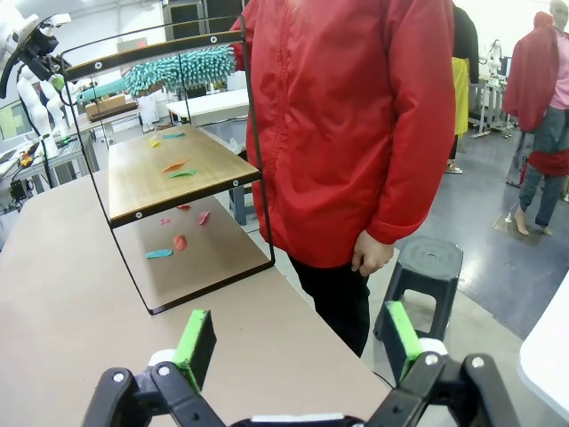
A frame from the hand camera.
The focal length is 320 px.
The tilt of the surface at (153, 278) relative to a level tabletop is 0°.
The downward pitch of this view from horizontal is 30°.
